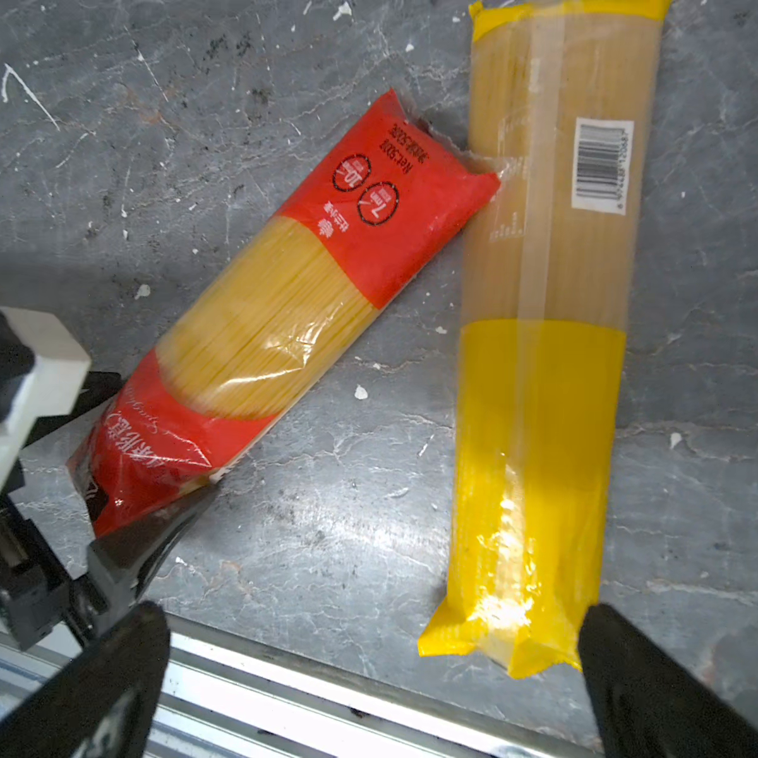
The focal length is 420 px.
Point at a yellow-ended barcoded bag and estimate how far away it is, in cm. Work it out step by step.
Location: (564, 61)
Endpoints: (463, 323), (625, 342)
Size in the image = √((625 − 463)² + (342 − 323)²) = 163 px
True size ≈ 7.0 cm
Depth = focal length × true size / size in the image = 420 × 7.0 / 163 = 18.0 cm
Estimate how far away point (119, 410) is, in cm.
22.4
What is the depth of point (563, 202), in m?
0.182
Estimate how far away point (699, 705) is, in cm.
6.6
